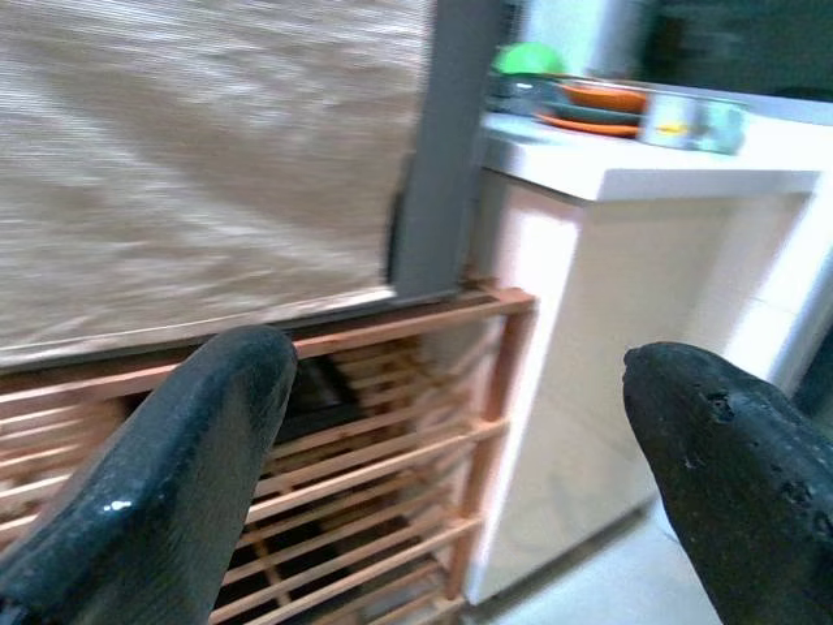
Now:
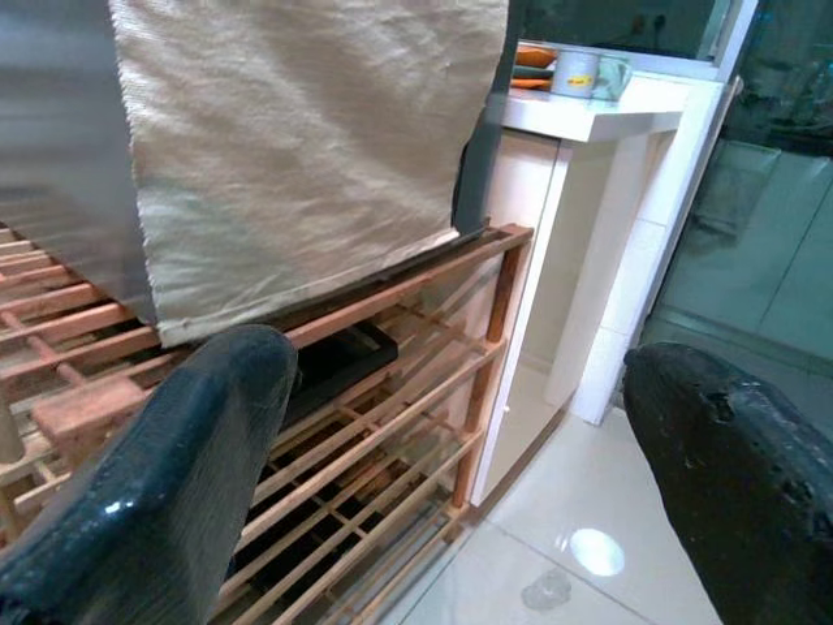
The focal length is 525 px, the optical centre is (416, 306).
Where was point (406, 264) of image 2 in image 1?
[308, 321]
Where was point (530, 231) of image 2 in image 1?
[532, 299]
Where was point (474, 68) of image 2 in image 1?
[379, 107]
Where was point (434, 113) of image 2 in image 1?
[320, 157]
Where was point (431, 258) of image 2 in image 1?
[363, 317]
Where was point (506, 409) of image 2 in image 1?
[509, 501]
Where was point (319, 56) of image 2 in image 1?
[116, 93]
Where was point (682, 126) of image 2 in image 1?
[821, 190]
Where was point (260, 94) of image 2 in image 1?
[35, 130]
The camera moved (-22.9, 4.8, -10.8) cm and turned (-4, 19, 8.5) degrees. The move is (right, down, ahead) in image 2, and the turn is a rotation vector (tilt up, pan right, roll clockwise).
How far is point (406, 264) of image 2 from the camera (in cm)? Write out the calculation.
Match in image 1: (308, 321)
Lens distortion: small
Without the rotation = (308, 321) rotated by (4, -19, -8.5) degrees = (107, 316)
Disparity in x = 107 - 406 = -299 px
Pixels from centre = 107 - 416 = -309 px
Depth = (focal length × move right - pixels from centre × move ahead) / disparity = (525 × (-22.9) - (-309) × (-10.8)) / (-299) = (-12022.5 - 3337.2) / (-299) = -15359.7 / (-299) = 51.4 cm
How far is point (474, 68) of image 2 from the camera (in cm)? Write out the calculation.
Match in image 1: (379, 107)
Lens distortion: small
Without the rotation = (379, 107) rotated by (4, -19, -8.5) degrees = (152, 65)
Disparity in x = 152 - 474 = -322 px
Pixels from centre = 152 - 416 = -264 px
Depth = (focal length × move right - pixels from centre × move ahead) / disparity = (525 × (-22.9) - (-264) × (-10.8)) / (-322) = (-12022.5 - 2851.2) / (-322) = -14873.7 / (-322) = 46.2 cm
